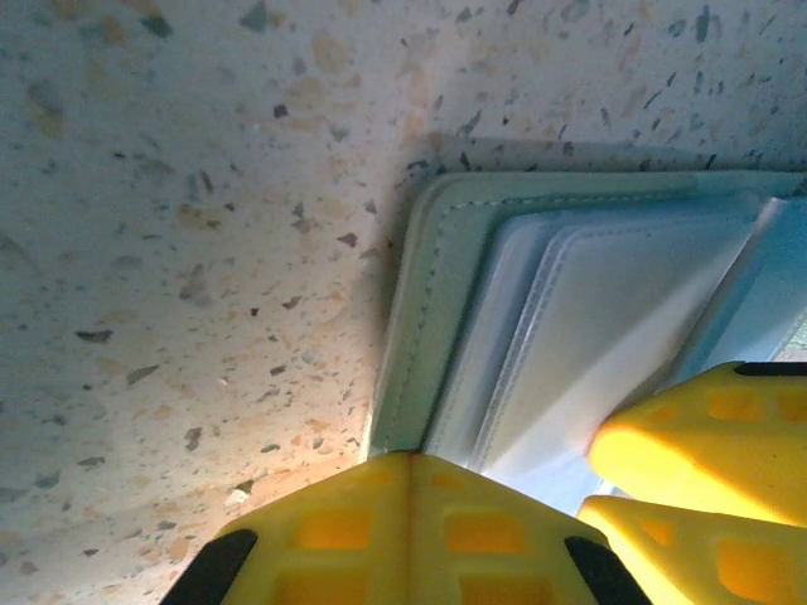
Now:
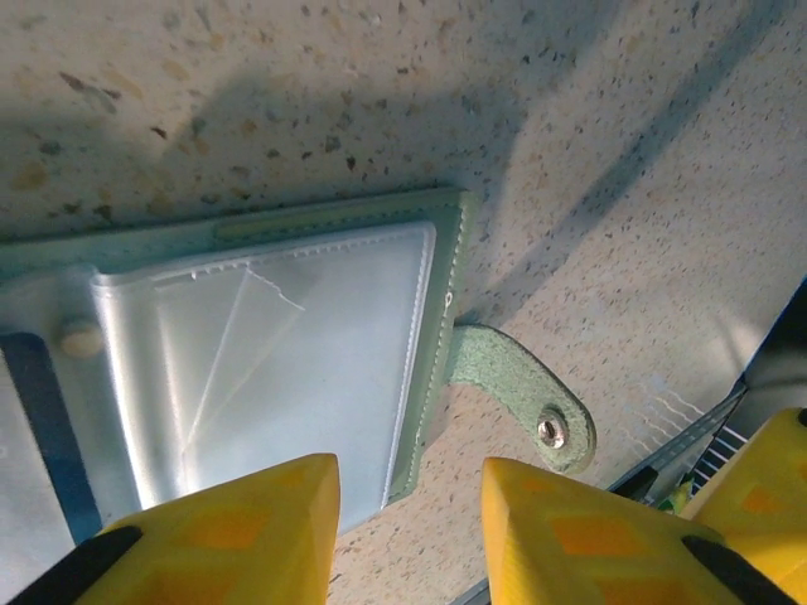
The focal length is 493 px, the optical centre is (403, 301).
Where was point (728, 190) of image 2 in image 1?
out of view
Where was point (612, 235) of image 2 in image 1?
out of view
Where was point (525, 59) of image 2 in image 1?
out of view
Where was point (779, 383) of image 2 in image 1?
out of view
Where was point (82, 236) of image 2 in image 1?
[749, 172]
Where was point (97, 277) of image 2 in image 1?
[758, 201]
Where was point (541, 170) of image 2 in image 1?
out of view
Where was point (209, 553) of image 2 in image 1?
on the gripper
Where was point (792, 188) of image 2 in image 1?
out of view
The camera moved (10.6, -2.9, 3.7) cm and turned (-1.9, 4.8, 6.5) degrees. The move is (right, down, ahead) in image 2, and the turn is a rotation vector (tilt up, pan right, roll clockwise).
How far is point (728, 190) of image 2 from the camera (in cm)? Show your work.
In image 1: out of view, so can't triangulate
Depth ≈ 21.8 cm
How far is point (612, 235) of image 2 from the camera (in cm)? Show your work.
In image 1: out of view, so can't triangulate
Depth ≈ 17.0 cm
